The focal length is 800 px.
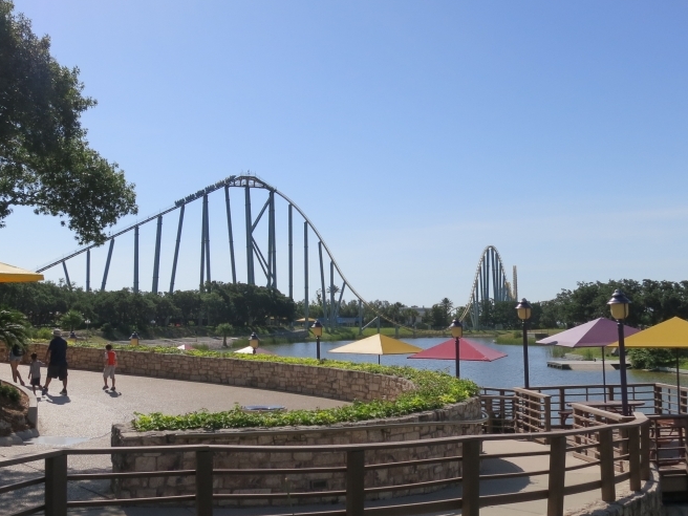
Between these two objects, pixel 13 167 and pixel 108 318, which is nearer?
pixel 13 167

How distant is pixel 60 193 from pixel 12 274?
474 centimetres

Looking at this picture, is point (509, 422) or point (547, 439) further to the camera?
point (509, 422)

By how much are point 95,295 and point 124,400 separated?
58044 mm

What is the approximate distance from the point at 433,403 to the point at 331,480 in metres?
2.29

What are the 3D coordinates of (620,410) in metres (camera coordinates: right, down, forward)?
(4.51, 2.50, 13.41)

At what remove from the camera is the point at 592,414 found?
10.8 m

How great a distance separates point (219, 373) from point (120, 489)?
1286 centimetres

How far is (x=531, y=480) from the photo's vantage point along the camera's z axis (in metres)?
9.75

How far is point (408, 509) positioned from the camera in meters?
6.18

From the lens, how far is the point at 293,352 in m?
64.9

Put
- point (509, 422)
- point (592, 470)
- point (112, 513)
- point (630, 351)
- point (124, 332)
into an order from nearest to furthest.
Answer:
1. point (112, 513)
2. point (592, 470)
3. point (509, 422)
4. point (630, 351)
5. point (124, 332)

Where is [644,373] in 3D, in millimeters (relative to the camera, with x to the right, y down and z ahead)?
(17609, 6826, 48235)

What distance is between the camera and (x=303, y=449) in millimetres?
5710

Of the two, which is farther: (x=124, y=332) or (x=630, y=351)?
(x=124, y=332)

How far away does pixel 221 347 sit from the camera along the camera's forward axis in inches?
2354

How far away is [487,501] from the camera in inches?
266

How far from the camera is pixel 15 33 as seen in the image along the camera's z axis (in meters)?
12.3

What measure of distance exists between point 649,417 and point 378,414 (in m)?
3.23

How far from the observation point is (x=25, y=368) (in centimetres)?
2245

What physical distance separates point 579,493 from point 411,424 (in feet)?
6.08

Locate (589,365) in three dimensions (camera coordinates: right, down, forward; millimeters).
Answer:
(17012, 7478, 56713)

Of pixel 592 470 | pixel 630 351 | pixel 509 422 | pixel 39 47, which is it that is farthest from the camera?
pixel 630 351
